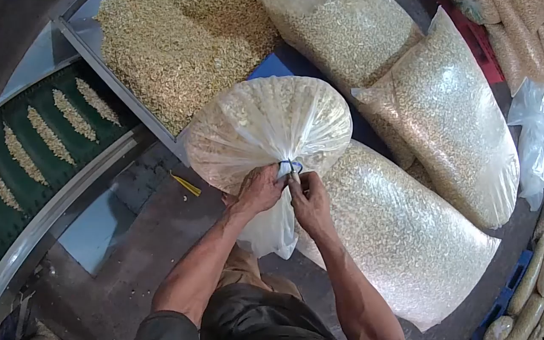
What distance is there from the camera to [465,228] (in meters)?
0.793

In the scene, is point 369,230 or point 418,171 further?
point 418,171

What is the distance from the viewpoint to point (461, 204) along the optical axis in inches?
35.19

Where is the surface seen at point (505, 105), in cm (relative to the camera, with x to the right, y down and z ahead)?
(183.4, -60.3, 142.7)

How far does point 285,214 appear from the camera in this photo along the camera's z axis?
1.888 ft

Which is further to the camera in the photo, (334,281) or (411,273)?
(411,273)

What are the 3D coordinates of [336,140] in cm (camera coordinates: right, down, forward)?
(16.6, -7.8, 66.5)

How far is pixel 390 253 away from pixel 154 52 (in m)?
1.341

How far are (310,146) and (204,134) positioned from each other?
26.7 centimetres

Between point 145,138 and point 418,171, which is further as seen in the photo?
point 145,138

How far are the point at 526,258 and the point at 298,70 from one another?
2.800 metres

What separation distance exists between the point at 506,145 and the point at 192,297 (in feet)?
4.143

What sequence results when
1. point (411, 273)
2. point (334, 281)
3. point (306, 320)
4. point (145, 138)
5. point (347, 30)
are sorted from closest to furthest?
1. point (334, 281)
2. point (306, 320)
3. point (411, 273)
4. point (347, 30)
5. point (145, 138)

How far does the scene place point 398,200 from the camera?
78.5 centimetres

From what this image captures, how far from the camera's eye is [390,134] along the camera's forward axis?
100.9 centimetres

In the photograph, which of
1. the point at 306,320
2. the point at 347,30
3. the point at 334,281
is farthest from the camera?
the point at 347,30

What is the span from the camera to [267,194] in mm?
498

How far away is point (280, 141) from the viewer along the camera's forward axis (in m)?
0.549

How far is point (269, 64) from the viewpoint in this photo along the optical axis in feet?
3.484

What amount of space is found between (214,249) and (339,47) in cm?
84.5

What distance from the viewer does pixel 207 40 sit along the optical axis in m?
1.230

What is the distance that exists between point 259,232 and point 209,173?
22.4cm

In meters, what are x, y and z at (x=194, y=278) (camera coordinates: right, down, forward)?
(-0.121, 0.162, 0.363)
